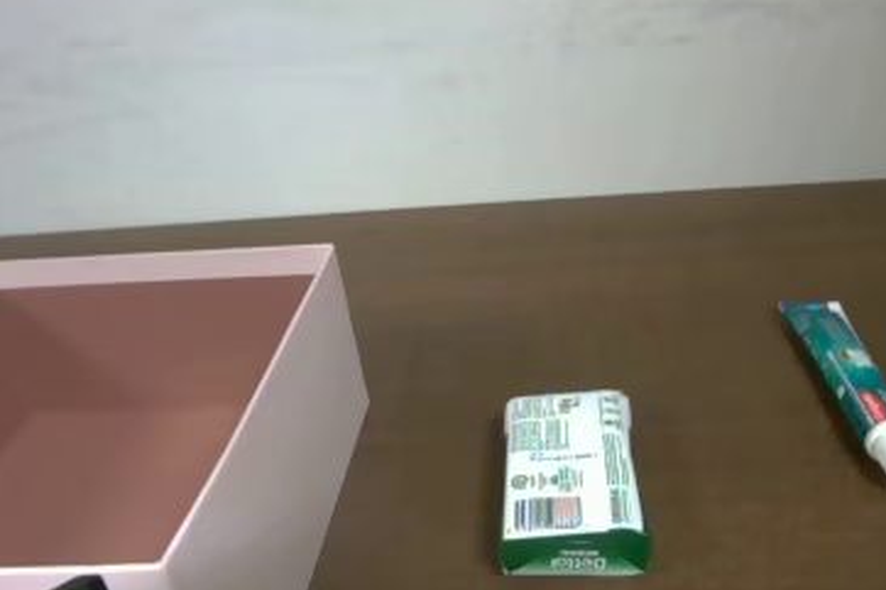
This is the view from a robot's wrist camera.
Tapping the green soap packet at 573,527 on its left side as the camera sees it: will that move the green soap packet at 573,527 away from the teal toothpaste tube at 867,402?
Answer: No.
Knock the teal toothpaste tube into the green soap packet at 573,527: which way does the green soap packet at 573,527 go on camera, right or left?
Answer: Left.
